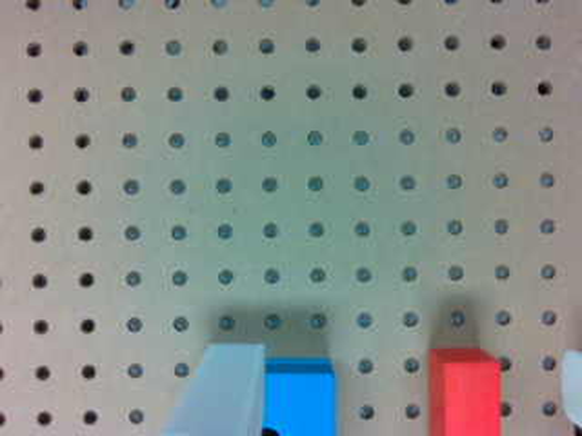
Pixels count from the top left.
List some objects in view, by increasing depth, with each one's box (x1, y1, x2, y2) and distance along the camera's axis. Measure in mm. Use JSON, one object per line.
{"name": "blue block", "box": [264, 358, 336, 436], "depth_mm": 273}
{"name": "red block", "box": [429, 349, 500, 436], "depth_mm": 273}

